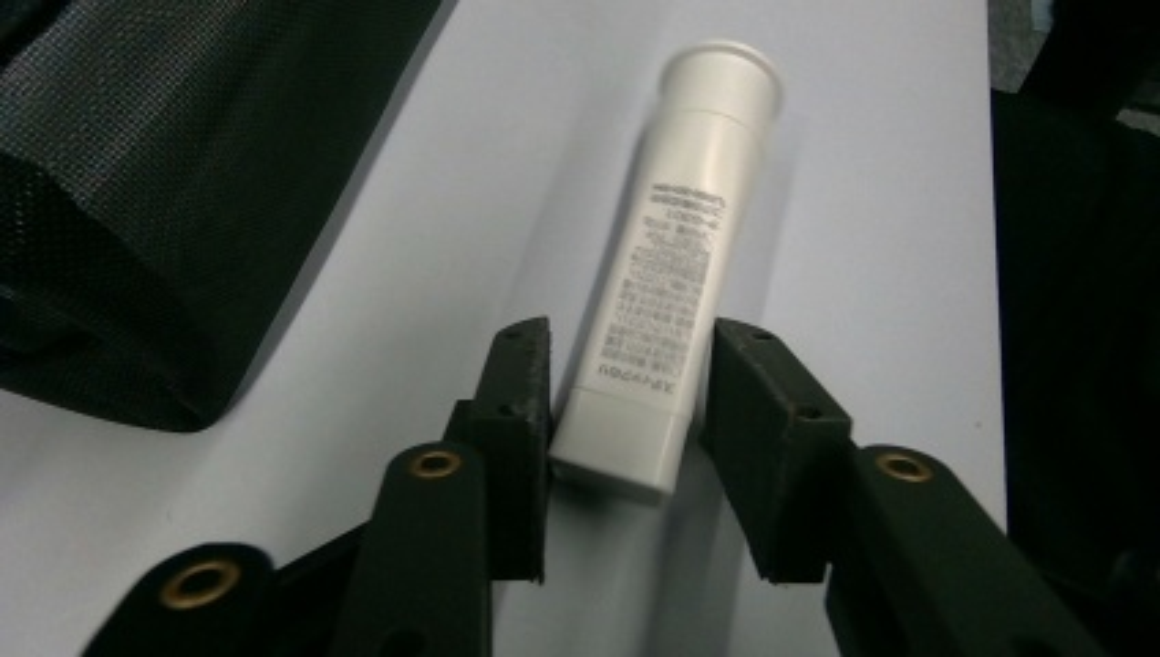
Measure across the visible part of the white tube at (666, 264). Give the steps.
Real span: about 1.7 cm
Edge pixels: (620, 252), (721, 280)
Apparent span = sqrt((721 - 620)^2 + (280 - 252)^2) = 105 px
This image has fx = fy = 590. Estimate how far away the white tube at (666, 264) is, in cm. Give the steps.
Depth = focal length * real span / apparent span = 590 * 1.7 / 105 = 9.6 cm
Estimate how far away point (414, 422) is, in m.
0.114
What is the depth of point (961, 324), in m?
0.124
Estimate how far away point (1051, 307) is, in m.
0.251
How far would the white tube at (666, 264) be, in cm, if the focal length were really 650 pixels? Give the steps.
Depth = focal length * real span / apparent span = 650 * 1.7 / 105 = 10.5 cm
